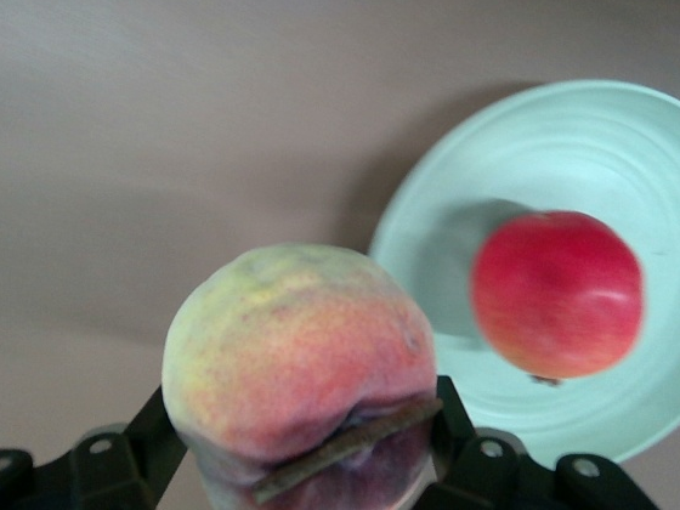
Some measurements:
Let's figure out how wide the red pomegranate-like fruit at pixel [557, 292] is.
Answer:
2.9 inches
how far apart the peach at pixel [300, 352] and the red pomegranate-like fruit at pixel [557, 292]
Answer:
5.4 inches
